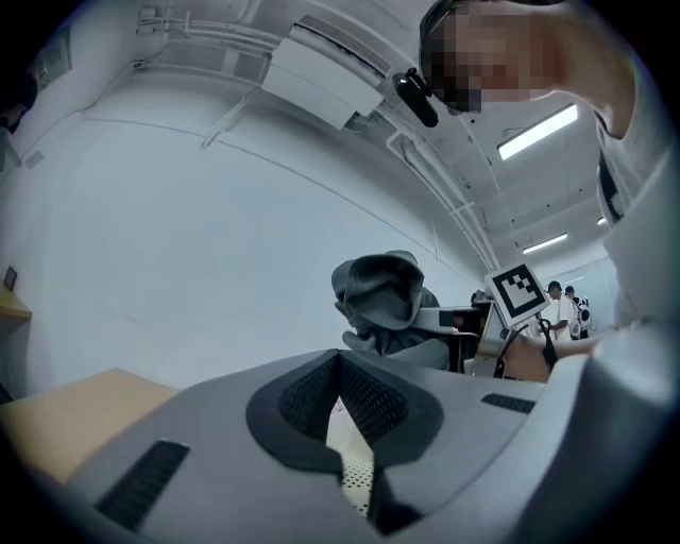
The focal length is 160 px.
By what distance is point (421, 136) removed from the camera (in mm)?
1484

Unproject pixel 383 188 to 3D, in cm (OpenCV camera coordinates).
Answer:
(50.7, -97.0, 173.0)

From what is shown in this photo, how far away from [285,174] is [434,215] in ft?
8.44

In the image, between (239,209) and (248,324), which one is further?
(239,209)

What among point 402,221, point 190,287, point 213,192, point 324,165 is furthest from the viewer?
point 402,221

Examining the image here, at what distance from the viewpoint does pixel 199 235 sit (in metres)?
0.63

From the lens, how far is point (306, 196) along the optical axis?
3.493 ft

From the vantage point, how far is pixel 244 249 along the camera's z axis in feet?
2.47

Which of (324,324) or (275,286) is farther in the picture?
(324,324)

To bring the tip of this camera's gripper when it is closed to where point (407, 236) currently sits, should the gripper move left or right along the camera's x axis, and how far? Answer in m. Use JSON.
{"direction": "right", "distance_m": 0.747}

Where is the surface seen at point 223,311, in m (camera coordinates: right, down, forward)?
(-0.528, 0.186, 0.626)

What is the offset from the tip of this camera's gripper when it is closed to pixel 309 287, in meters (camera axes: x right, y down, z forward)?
(-0.179, 0.040, 0.786)

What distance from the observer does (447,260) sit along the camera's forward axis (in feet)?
7.45

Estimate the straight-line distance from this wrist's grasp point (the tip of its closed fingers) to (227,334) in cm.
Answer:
75.2

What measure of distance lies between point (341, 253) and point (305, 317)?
49.3 cm

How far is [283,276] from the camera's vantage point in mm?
829

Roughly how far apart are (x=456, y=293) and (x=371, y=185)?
202.3 cm

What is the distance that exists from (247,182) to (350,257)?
0.84 meters

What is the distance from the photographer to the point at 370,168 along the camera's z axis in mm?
1735

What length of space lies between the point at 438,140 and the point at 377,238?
7.048 ft

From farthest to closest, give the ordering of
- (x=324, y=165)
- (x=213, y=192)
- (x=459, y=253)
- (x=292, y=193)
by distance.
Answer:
1. (x=459, y=253)
2. (x=324, y=165)
3. (x=292, y=193)
4. (x=213, y=192)

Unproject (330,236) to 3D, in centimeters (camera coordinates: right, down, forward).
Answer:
(-6.1, -23.8, 108.2)

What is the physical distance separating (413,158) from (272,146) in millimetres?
1383

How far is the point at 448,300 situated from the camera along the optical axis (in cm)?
192.5

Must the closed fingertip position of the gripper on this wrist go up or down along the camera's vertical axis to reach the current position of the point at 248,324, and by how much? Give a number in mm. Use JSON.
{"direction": "down", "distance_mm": 198}

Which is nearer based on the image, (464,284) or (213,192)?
(213,192)

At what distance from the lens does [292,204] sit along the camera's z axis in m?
0.98
